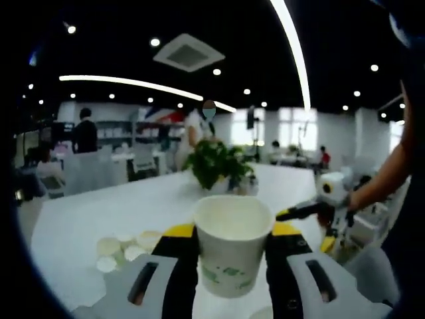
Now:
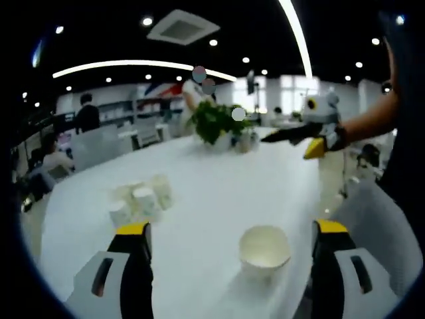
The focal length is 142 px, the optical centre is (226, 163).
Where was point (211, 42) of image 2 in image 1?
[214, 71]
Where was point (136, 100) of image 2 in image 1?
[136, 122]
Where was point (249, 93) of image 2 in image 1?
[248, 127]
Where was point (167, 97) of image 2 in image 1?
[166, 123]
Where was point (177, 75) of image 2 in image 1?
[178, 102]
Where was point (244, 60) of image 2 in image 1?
[245, 91]
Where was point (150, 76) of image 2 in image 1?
[152, 100]
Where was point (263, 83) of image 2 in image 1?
[262, 115]
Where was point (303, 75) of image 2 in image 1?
[302, 107]
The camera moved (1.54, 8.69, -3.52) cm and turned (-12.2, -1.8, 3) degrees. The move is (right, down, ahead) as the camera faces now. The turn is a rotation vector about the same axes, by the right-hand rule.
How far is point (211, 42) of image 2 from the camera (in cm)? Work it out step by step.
Same point in image 1: (214, 71)
Lens distortion: too large to triangulate
Estimated depth: about 212.2 cm
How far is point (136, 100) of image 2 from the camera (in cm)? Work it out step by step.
Same point in image 1: (136, 122)
Lens distortion: too large to triangulate
Estimated depth: about 400.3 cm
